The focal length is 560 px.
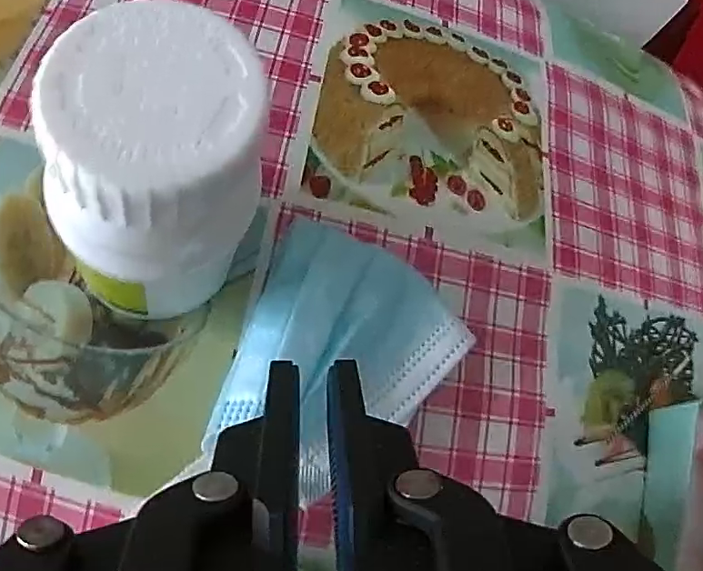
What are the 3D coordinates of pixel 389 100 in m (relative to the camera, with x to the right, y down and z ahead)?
(0.018, -0.082, 0.240)

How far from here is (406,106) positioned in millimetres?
242

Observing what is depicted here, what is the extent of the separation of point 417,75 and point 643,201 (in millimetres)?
141

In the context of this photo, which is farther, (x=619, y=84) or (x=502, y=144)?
(x=619, y=84)

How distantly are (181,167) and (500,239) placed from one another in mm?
168

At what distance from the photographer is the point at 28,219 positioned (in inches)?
7.02

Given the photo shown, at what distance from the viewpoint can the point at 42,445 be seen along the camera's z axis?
0.524 ft

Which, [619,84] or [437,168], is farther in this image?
[619,84]

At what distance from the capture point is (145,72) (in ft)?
0.329

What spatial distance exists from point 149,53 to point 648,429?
0.250m

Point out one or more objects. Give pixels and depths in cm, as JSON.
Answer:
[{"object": "light blue face mask", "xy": [355, 311], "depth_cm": 17.9}, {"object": "white bottle", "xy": [145, 129], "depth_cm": 9.7}]

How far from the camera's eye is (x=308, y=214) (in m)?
0.213

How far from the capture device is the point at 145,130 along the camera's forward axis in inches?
3.83

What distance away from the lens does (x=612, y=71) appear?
0.295 meters

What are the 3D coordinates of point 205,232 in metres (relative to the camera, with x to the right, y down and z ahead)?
(-0.033, -0.012, 0.122)

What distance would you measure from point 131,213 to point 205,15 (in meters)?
0.047

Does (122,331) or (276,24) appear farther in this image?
(276,24)

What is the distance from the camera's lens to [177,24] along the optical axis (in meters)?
0.106
